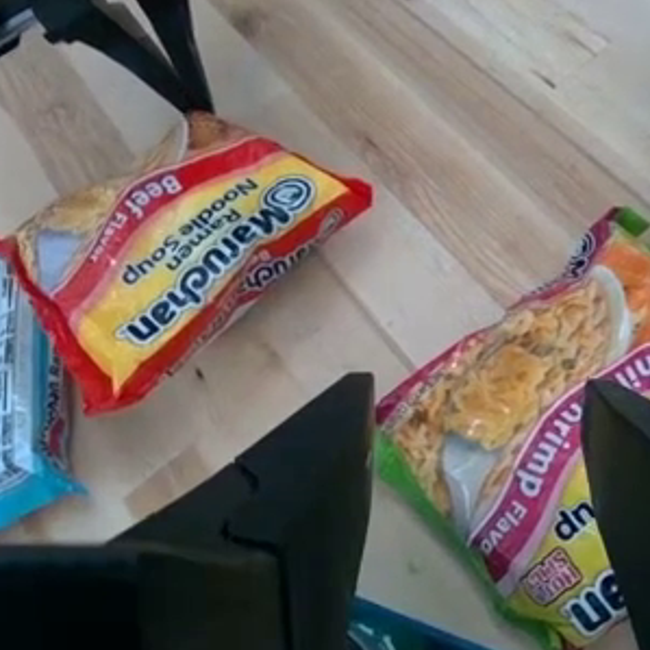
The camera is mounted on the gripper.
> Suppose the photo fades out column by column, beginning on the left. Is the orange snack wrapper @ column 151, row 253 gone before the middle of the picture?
Yes.
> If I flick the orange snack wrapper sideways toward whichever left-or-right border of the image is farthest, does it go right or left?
Right.
